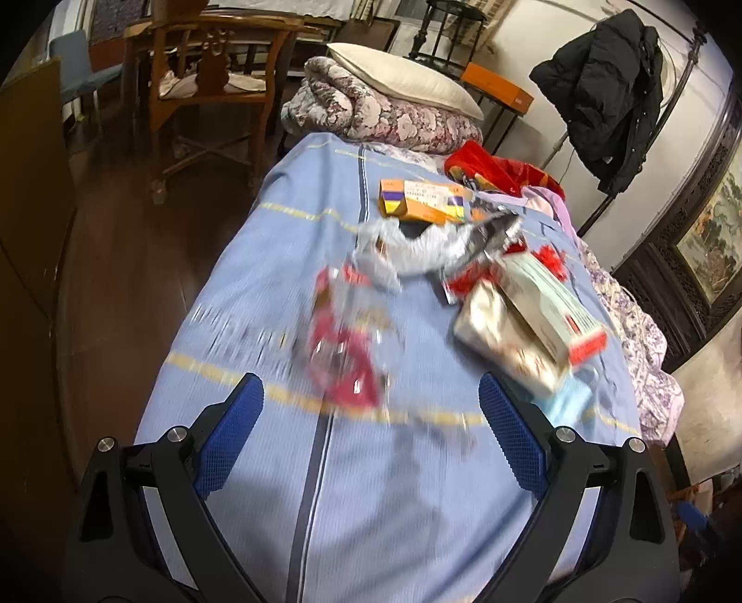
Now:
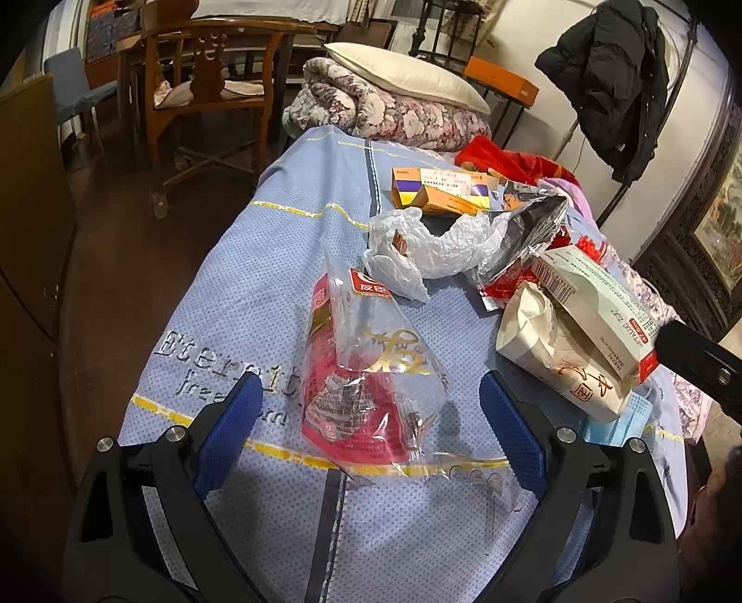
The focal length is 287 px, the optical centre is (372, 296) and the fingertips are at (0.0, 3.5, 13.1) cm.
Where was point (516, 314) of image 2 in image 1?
[470, 305]
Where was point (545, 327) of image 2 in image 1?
[492, 316]
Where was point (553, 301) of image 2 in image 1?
[504, 297]
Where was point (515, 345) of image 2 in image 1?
[466, 329]
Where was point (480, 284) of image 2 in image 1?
[445, 281]
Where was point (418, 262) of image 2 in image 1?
[394, 261]
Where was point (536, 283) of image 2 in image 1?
[492, 282]
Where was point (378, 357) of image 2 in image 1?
[360, 331]
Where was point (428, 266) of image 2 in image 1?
[402, 265]
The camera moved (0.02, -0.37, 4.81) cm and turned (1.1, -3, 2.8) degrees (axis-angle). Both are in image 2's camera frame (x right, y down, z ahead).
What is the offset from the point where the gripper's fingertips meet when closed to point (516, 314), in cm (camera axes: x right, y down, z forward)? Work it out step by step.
Match in image 1: (470, 305)
Lens distortion: too large to triangulate
Depth ≈ 14.5 cm
Right of the camera ≈ 8.1 cm
Down from the camera ≈ 1.0 cm
Offset = (right, down, depth) - fingertips = (8.1, 1.0, 14.5) - (0.0, 3.5, 13.1) = (8.1, -2.5, 1.4) cm
Between the fingers? no
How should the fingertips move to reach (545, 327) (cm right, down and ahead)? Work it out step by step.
Match in image 1: (492, 316)
Lens distortion: too large to triangulate
Depth ≈ 13.9 cm
Right of the camera ≈ 9.7 cm
Down from the camera ≈ 1.7 cm
Offset = (right, down, depth) - fingertips = (9.7, 1.7, 13.9) - (0.0, 3.5, 13.1) = (9.7, -1.8, 0.8) cm
Between the fingers? no
